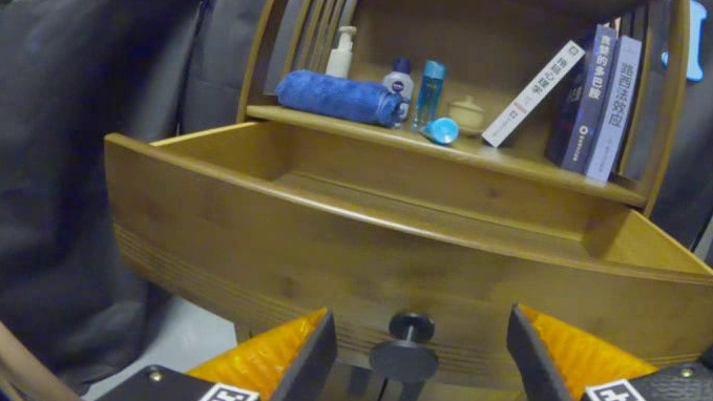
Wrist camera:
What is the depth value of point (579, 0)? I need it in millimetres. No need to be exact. 450mm.
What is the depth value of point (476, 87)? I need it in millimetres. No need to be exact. 663mm.
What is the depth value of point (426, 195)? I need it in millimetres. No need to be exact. 514mm.
